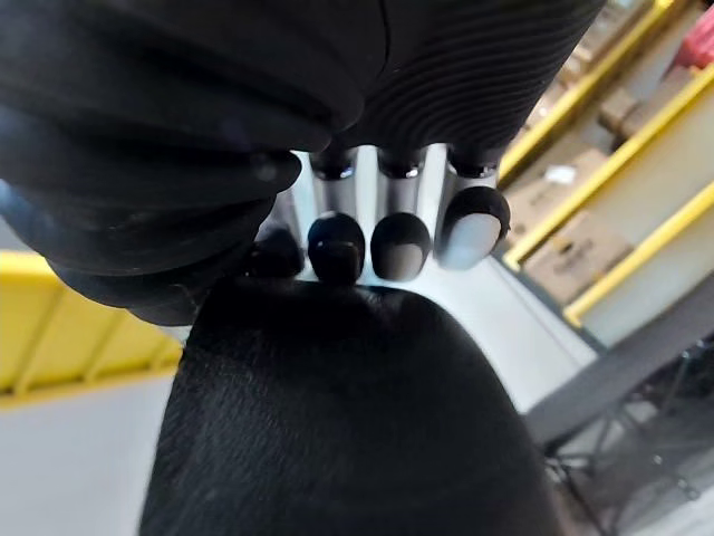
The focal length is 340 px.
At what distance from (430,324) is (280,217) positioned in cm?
5.6

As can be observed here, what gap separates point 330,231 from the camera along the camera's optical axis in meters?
0.108

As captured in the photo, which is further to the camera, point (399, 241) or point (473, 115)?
point (399, 241)

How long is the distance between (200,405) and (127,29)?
0.057 metres

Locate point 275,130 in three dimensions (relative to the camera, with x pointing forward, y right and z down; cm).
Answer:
(5.7, -1.2, -2.6)

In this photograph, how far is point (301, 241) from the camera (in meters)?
0.109

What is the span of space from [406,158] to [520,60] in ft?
0.133

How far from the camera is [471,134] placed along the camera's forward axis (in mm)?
84

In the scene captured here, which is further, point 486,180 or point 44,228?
point 486,180

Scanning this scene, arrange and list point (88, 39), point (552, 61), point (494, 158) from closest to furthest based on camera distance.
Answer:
point (88, 39), point (552, 61), point (494, 158)

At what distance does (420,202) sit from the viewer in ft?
0.410

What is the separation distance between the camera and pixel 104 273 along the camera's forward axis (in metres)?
0.066

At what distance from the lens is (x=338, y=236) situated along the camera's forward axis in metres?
0.107

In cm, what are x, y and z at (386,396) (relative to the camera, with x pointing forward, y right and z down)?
(6.7, 0.8, 2.3)

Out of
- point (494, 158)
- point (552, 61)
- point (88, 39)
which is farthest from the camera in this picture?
point (494, 158)

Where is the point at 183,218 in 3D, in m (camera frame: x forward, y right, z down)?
(0.066, -0.032, -0.013)

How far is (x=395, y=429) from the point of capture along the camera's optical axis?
6.3cm

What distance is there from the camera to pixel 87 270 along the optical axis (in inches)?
2.61

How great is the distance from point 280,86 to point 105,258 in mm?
45

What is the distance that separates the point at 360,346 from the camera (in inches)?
2.98

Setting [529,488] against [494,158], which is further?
[494,158]

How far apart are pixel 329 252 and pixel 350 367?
0.147ft

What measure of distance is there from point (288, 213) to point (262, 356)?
5.2 centimetres
